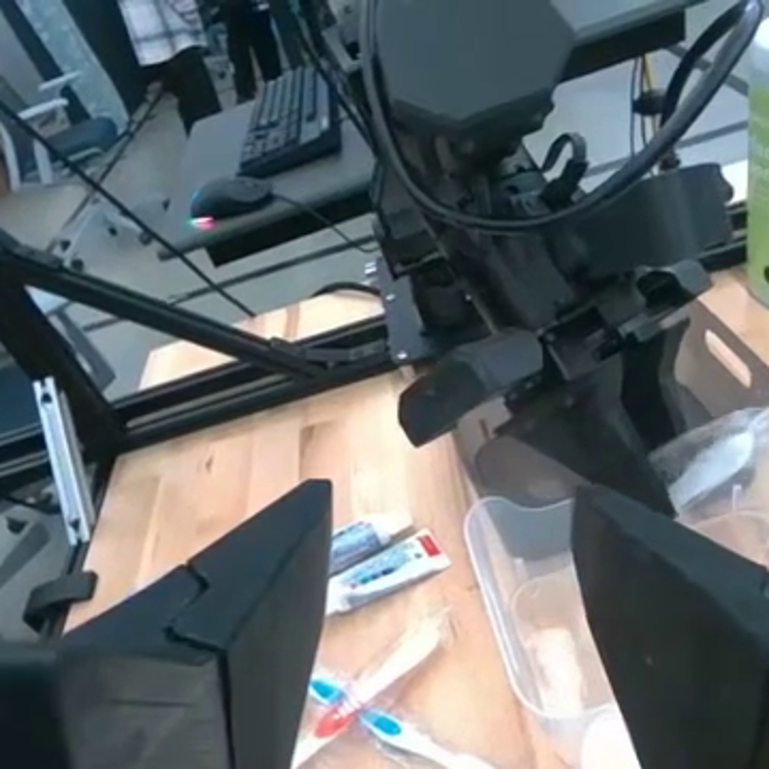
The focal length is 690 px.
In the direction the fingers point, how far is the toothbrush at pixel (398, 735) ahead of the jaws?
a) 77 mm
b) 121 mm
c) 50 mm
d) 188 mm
d)

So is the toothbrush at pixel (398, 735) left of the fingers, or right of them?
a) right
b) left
b)

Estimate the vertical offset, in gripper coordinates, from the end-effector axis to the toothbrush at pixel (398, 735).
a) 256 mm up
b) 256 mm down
b)

